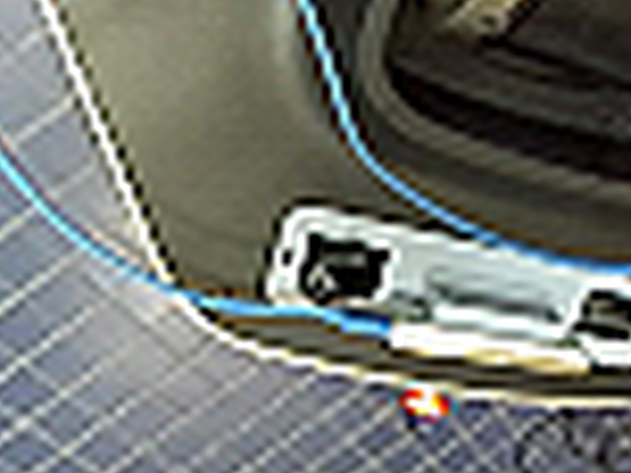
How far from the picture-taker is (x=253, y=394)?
796 mm

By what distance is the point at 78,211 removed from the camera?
0.684 meters

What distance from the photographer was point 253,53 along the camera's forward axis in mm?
324

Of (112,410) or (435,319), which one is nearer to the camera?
(435,319)

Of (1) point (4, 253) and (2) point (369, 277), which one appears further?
(1) point (4, 253)

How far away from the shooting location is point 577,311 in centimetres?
38.3

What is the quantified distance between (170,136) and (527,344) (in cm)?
19.2

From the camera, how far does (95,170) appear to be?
0.668 metres

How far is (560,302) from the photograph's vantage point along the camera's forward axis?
0.380 meters

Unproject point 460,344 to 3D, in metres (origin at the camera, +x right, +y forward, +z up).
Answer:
(0.070, 0.349, -0.052)

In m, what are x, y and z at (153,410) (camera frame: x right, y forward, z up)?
(-0.160, 0.785, -0.178)

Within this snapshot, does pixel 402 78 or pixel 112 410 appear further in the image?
pixel 112 410

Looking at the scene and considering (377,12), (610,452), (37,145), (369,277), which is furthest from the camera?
(610,452)

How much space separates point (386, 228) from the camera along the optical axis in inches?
14.09

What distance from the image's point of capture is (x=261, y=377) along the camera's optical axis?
31.08 inches

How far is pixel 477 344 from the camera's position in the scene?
351 millimetres

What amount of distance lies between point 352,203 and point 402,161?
0.101 feet

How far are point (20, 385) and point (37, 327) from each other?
66 millimetres

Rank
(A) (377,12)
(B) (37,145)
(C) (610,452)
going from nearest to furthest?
(A) (377,12) < (B) (37,145) < (C) (610,452)

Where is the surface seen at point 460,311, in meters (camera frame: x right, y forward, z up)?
(0.070, 0.350, -0.036)

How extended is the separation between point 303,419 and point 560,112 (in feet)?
1.727

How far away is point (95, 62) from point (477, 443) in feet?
2.323

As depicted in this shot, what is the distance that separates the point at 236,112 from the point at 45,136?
36.9cm
